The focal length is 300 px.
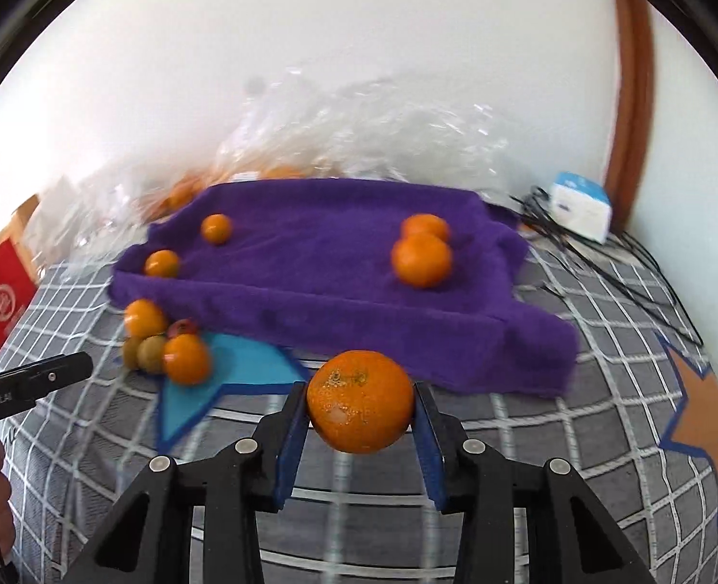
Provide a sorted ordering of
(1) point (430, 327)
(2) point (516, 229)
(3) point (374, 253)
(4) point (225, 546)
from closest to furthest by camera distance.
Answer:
1. (4) point (225, 546)
2. (1) point (430, 327)
3. (3) point (374, 253)
4. (2) point (516, 229)

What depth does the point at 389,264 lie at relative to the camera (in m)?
0.242

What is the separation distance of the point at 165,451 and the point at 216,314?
0.097 m

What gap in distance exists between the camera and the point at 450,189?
0.297m

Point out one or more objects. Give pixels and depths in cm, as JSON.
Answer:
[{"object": "folded purple towel", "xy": [335, 285], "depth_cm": 22.4}]

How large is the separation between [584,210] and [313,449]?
398 mm

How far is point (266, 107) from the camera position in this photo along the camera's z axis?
14.03 inches

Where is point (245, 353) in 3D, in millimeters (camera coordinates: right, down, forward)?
(-75, 39, 181)

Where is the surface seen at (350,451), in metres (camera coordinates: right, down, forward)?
(-0.003, 0.057, 0.095)

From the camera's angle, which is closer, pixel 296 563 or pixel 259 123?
pixel 296 563

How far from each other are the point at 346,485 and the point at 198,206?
33.4 centimetres

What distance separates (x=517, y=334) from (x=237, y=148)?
0.442 m

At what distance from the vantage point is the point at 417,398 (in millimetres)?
101

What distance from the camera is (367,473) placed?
4.78 inches

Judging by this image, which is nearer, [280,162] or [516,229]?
[516,229]

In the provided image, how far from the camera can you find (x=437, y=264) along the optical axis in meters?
0.201

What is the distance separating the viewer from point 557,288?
0.692ft

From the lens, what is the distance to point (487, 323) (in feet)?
0.479
